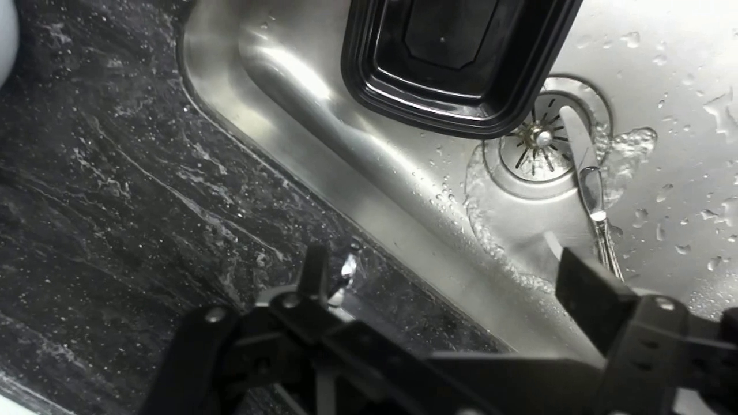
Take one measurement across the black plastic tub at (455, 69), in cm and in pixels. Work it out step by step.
True size ≈ 15.4 cm
Opposite edges: (341, 69), (550, 69)
Size in the image = 550 - 341 = 209 px
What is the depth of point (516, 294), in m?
0.435
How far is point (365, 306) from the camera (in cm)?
29.0
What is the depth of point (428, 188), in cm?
39.9
